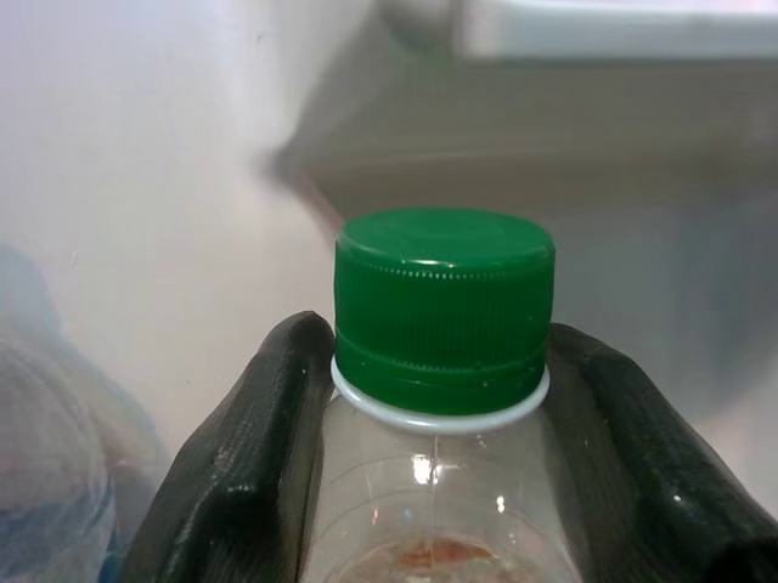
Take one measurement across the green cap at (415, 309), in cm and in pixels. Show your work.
Physical size: about 3.0 cm
Edges: (335, 306), (550, 316)
Size in pixels = sqrt((550 - 335)^2 + (316 - 306)^2) = 215 px
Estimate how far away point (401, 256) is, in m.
0.06
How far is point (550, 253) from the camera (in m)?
0.07
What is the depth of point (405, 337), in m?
0.06
